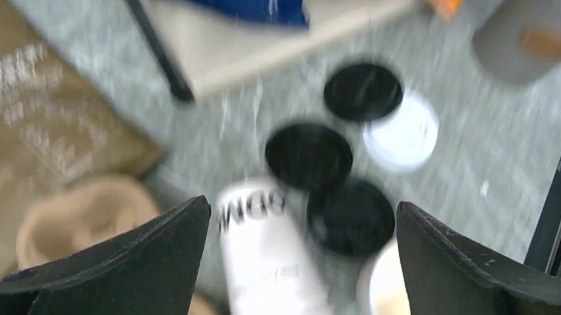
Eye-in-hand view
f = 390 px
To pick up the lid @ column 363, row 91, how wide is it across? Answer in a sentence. The physical width of the lid @ column 363, row 91 comes out to 0.086 meters.
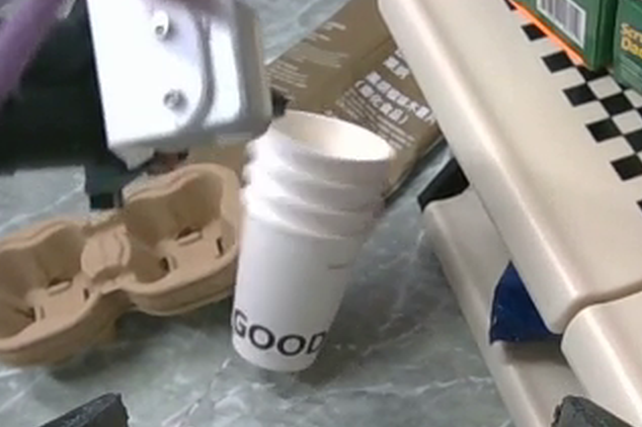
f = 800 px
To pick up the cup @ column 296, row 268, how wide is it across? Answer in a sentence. The physical width of the cup @ column 296, row 268 comes out to 0.067 meters.
